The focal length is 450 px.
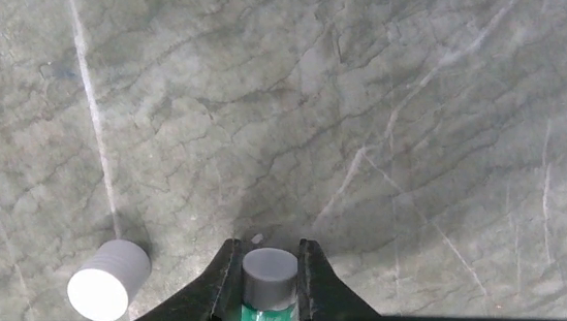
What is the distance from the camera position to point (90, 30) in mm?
136

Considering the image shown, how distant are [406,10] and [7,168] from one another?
137 mm

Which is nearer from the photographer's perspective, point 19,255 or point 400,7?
point 400,7

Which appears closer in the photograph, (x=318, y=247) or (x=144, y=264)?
(x=318, y=247)

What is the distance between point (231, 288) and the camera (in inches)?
3.81

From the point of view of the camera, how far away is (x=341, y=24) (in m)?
0.131

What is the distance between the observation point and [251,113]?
0.140 meters

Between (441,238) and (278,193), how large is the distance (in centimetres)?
5.7

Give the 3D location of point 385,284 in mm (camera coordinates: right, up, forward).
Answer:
(36, -43, 153)

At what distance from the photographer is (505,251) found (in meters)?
0.147

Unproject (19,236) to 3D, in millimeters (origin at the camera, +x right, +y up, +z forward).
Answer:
(-94, -27, 159)

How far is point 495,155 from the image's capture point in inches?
5.43

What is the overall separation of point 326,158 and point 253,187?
26 millimetres

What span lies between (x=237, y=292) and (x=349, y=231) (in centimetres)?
6.1

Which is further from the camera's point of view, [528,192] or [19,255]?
[19,255]

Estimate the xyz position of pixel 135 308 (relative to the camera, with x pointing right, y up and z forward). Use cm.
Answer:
(-5.5, -5.5, 16.4)

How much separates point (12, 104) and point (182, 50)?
59 millimetres

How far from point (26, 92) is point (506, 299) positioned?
17.4cm

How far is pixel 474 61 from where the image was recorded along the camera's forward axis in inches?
5.14

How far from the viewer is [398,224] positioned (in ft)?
0.481

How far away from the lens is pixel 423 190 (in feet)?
0.468
